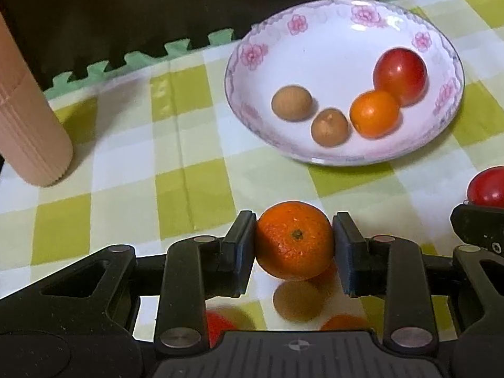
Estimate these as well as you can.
Query: Horizontal direction for moving the red tomato at (399, 74) to the orange fruit at (295, 237)? (left/right)
Result: left
Query: is the orange fruit at (295, 237) closer to the camera than the red tomato at (399, 74) or farther? one word please
Result: closer
Query: Is the red tomato at (399, 74) thinner than 20mm across?
Result: no
Query: Vertically in the image, from the red tomato at (399, 74) to the orange fruit at (295, 237): up or down?
Result: down
